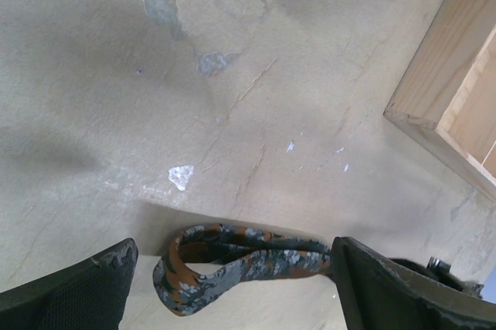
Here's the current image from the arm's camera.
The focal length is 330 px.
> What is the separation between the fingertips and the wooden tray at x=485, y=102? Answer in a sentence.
The wooden tray is 32.0 centimetres away.
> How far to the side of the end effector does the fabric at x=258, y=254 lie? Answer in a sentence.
That's 0.8 centimetres to the right.
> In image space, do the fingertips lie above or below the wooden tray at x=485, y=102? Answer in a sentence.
In the 2D image, the fingertips are below the wooden tray at x=485, y=102.
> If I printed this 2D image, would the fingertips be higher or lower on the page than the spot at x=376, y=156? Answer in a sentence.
The fingertips are lower in the 2D image.
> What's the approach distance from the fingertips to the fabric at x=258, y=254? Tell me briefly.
Around 4.6 centimetres forward.
